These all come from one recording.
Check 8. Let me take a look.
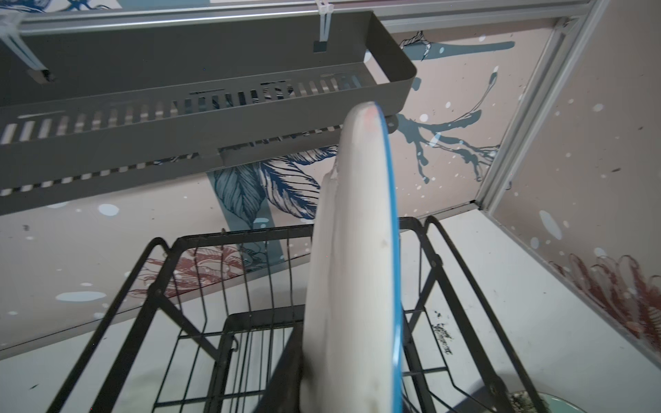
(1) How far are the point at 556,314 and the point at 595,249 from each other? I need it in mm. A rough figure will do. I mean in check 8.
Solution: Approximately 151 mm.
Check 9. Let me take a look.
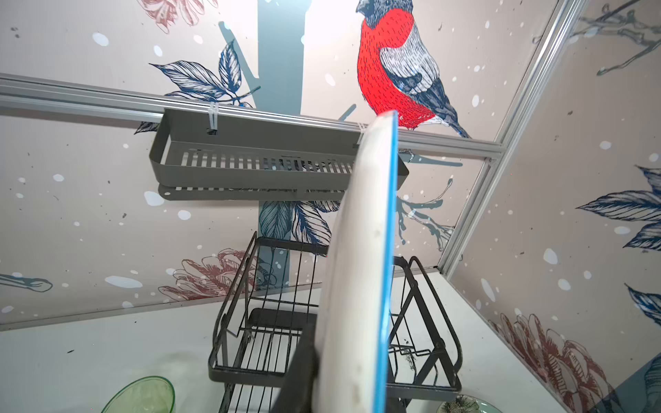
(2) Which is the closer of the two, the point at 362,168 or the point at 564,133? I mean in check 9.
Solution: The point at 362,168.
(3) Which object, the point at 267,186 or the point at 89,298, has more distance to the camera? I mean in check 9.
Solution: The point at 89,298.
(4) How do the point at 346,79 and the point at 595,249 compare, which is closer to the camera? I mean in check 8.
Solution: The point at 346,79.
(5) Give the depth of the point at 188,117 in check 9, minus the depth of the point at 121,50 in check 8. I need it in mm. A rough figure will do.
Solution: 147 mm.
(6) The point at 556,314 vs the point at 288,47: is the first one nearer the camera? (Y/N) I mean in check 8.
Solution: N.
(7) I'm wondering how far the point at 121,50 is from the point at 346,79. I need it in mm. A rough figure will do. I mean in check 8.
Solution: Approximately 234 mm.
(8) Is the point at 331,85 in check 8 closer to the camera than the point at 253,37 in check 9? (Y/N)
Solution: Y.
